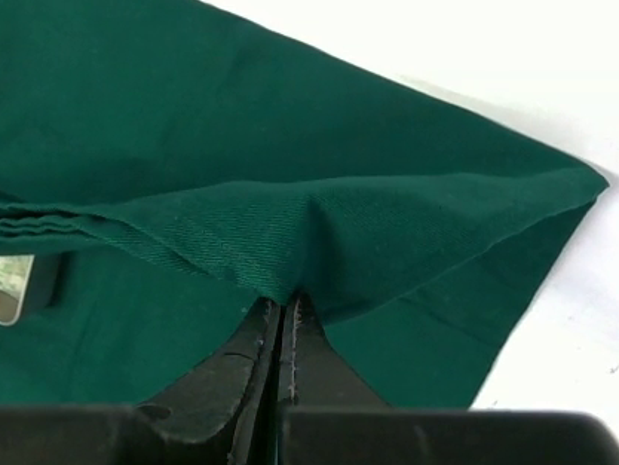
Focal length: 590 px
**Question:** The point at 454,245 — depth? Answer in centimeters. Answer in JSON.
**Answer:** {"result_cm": 17.5}

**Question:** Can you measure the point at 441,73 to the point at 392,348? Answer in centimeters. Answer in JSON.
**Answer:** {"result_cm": 14.1}

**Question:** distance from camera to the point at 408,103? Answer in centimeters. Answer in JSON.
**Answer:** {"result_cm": 27.6}

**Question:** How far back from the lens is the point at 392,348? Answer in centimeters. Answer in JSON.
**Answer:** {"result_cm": 30.8}

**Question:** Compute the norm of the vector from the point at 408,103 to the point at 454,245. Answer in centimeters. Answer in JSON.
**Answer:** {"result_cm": 12.0}

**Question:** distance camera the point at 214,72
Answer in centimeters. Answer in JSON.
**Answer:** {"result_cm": 30.2}

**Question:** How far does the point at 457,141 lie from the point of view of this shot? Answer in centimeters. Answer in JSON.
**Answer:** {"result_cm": 27.3}

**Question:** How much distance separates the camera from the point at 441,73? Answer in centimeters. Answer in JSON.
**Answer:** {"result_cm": 26.9}

